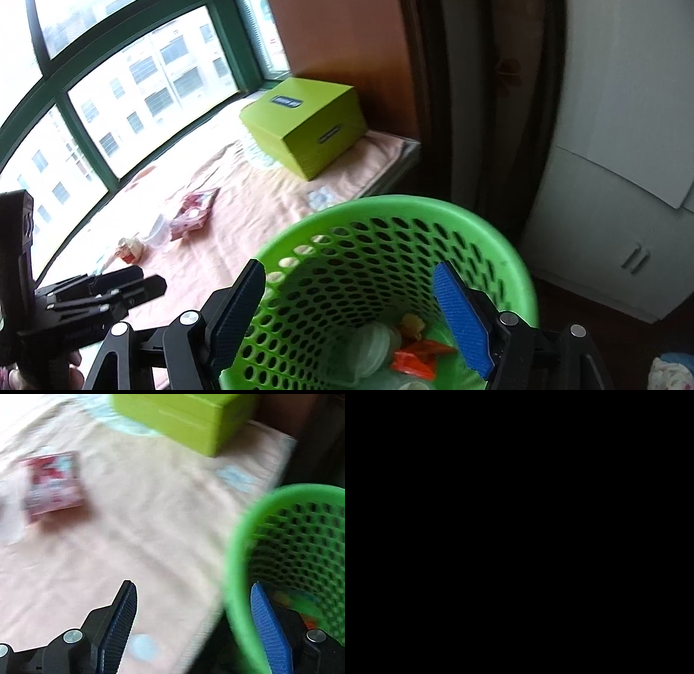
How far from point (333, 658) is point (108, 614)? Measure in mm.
~78 millimeters
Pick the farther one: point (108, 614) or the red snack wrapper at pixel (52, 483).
the red snack wrapper at pixel (52, 483)
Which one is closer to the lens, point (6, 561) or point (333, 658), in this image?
point (333, 658)
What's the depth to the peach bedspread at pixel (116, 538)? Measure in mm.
~268 millimeters
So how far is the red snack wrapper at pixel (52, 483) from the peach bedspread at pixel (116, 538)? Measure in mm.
~106 millimeters
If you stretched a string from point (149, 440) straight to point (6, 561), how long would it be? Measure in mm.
~254 millimeters
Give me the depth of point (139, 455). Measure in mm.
~344 millimeters
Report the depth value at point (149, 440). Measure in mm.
~364 millimeters
